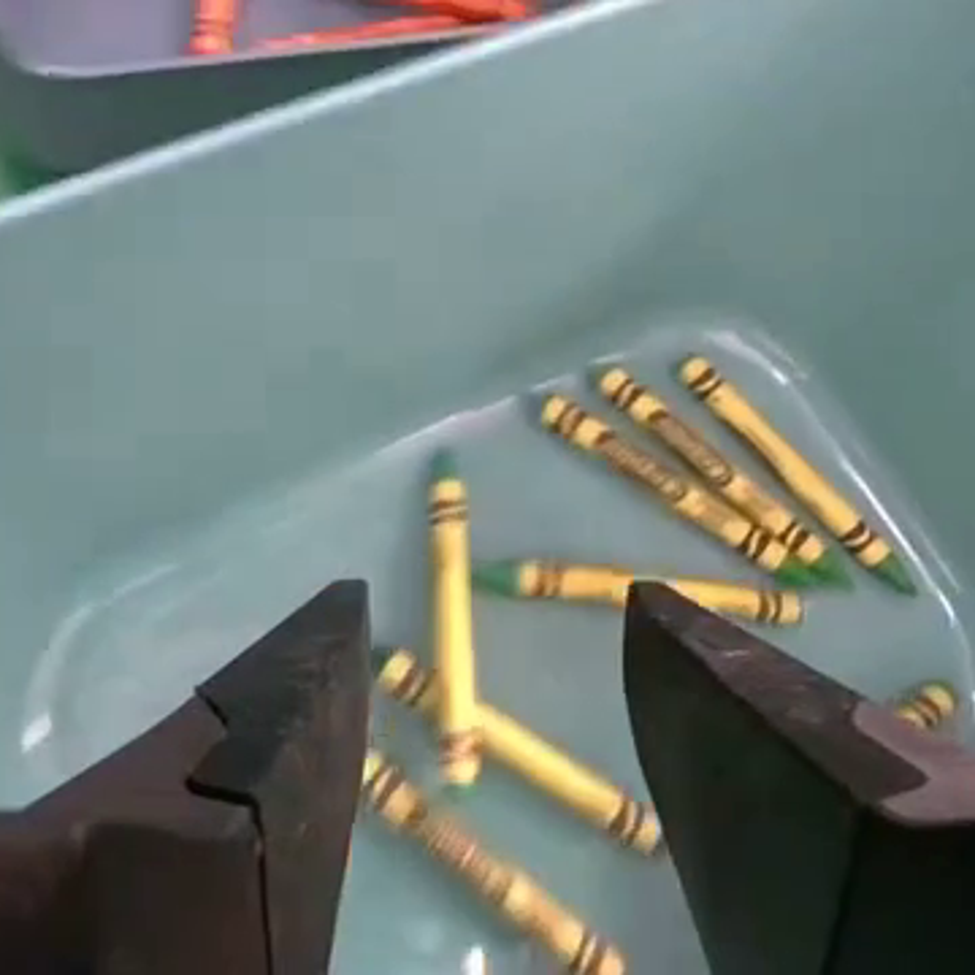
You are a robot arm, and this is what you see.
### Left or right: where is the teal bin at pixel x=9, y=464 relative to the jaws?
Pretty sure it's left.

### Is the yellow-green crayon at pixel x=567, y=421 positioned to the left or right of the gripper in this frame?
Going by the photo, right.

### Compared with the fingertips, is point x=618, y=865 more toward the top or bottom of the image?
Point x=618, y=865 is nearer the bottom of the image than the fingertips.

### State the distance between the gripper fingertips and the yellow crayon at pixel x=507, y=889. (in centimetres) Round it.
12 cm from the fingertips.

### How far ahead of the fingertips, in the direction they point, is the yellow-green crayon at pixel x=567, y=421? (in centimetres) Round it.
14 cm.

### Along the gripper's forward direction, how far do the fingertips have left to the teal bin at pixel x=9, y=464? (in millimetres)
About 57 mm, forward only.

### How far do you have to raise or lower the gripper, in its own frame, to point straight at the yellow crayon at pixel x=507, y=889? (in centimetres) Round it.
You'd move 11 cm down.

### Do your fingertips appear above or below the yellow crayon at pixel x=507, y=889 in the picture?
In the picture, the fingertips are above the yellow crayon at pixel x=507, y=889.

